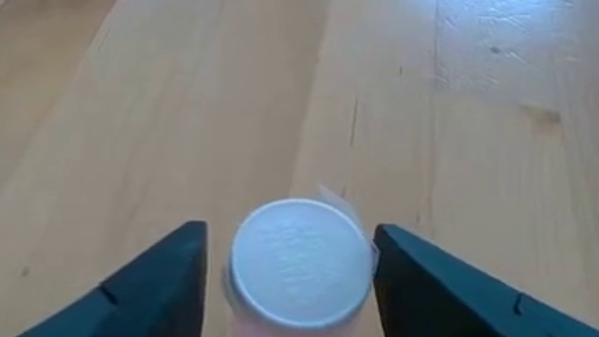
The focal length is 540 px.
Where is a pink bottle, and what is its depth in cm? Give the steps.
Pixel: (299, 269)
Opposite edges: (227, 267), (349, 324)
Size in pixels = sqrt((349 - 227)^2 + (324 - 267)^2) = 135 px
Real size: about 2.3 cm
Depth = focal length * real size / size in pixels = 540 * 2.3 / 135 = 9.2 cm
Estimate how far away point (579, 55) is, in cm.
22.4
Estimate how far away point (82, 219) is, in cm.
17.2
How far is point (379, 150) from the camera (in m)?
0.191
